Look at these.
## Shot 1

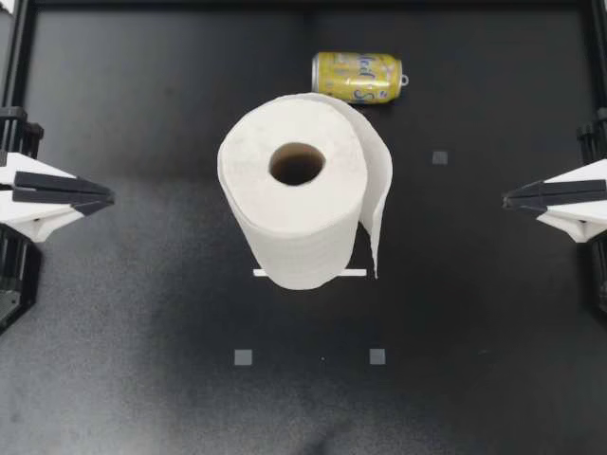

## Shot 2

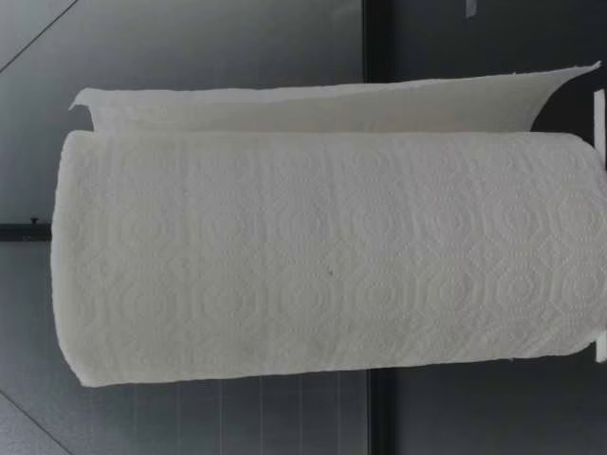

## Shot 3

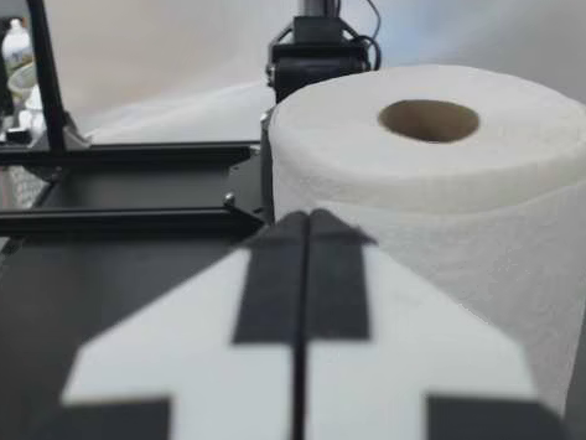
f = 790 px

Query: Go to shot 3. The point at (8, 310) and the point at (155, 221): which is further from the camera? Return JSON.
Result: {"value": "point at (155, 221)"}
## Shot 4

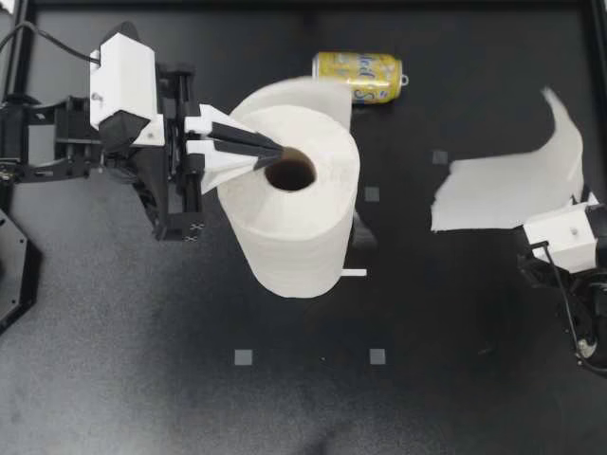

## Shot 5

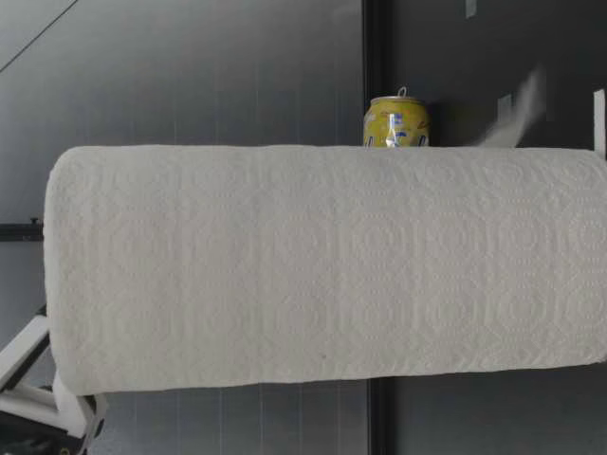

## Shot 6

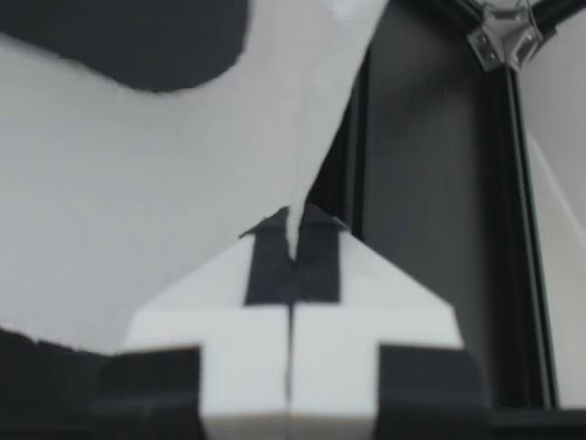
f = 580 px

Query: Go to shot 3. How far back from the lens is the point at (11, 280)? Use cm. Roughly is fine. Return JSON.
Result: {"value_cm": 75}
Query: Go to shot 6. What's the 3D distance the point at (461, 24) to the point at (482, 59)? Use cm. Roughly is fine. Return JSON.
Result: {"value_cm": 3}
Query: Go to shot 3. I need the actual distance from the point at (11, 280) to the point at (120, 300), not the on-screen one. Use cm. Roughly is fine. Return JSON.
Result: {"value_cm": 12}
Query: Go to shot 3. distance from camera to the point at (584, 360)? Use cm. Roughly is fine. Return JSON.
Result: {"value_cm": 62}
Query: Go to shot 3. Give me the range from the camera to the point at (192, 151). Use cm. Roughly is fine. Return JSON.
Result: {"value_cm": 100}
